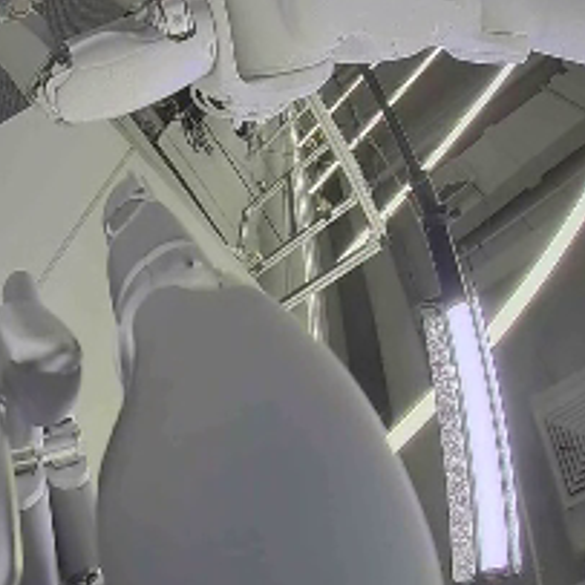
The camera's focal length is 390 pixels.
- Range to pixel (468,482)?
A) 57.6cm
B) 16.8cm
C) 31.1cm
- A
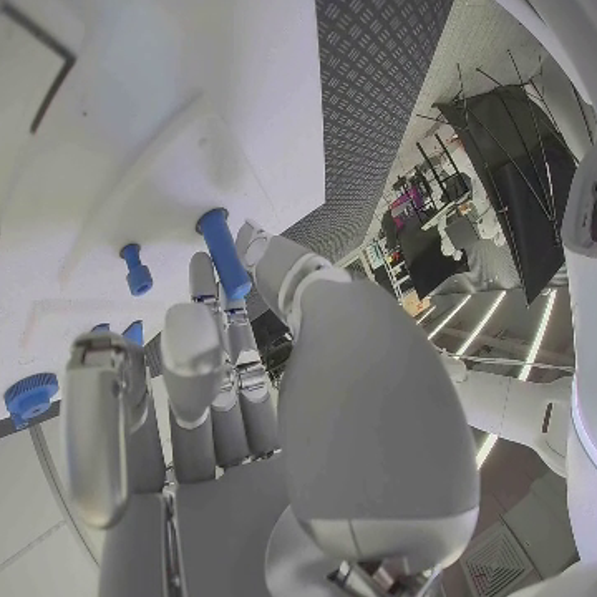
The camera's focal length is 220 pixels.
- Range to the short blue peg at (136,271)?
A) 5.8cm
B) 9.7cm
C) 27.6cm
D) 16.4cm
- B
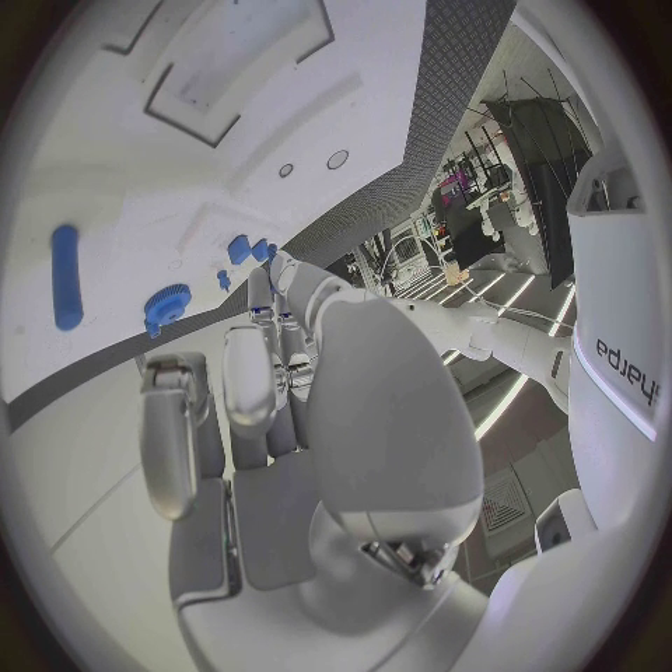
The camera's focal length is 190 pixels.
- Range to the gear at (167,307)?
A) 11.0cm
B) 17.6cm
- B
